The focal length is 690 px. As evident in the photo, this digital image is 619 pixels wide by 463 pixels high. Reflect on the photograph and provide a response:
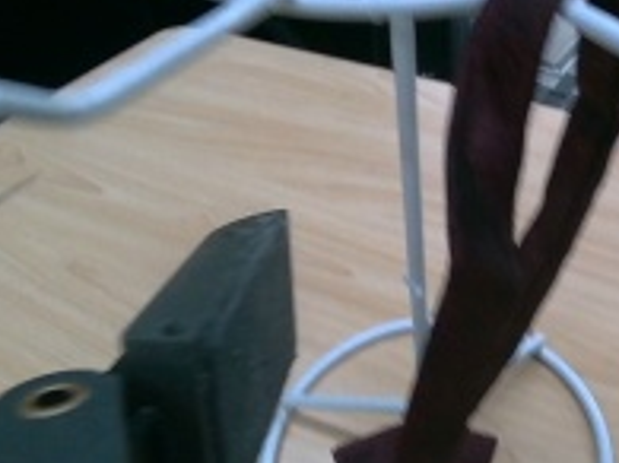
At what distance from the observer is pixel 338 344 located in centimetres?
31.9

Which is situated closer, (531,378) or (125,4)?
(531,378)

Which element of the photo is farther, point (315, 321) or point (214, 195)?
point (214, 195)

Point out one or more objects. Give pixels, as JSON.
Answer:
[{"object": "white wire display rack", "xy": [411, 163]}, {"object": "dark red bow tie", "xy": [519, 242]}]

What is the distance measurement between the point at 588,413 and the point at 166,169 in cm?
29.4

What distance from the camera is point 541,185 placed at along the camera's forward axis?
1.236ft

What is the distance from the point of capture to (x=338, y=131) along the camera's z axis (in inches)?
17.81

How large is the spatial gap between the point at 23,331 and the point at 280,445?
0.499 ft

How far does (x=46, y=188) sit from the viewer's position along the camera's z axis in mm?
455

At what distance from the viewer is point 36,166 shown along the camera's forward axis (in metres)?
0.478

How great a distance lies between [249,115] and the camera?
1.591 ft

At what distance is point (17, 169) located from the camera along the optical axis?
1.563ft

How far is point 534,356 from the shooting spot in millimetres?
291

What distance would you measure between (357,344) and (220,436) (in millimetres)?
243

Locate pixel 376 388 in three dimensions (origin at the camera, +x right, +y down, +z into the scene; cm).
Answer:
(3.0, 6.8, 29.9)

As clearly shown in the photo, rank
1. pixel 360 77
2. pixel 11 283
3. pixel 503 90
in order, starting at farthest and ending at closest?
pixel 360 77
pixel 11 283
pixel 503 90

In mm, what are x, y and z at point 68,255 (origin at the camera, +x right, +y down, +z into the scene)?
(-126, 13, 403)

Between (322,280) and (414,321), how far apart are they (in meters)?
0.127
